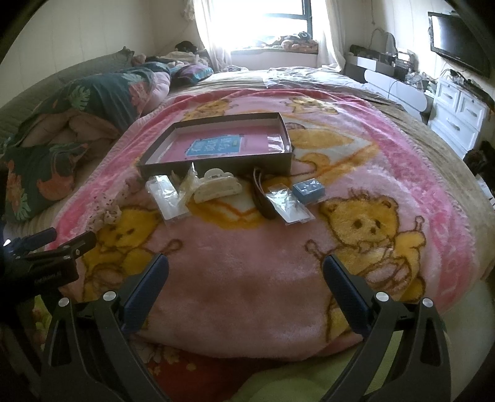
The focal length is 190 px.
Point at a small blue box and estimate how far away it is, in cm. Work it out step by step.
Location: (309, 190)
Edge pixels: (305, 180), (312, 203)
Span in pixels = sqrt((312 - 305)^2 + (203 - 180)^2) = 24 px
Physical span: about 3.5 cm
Distance = focal length * physical span / span in pixels = 190 * 3.5 / 24 = 27.7 cm
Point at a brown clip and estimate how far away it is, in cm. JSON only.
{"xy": [263, 201], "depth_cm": 25.7}
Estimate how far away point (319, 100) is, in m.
0.65
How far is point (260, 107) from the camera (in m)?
0.60
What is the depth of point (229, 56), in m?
2.15
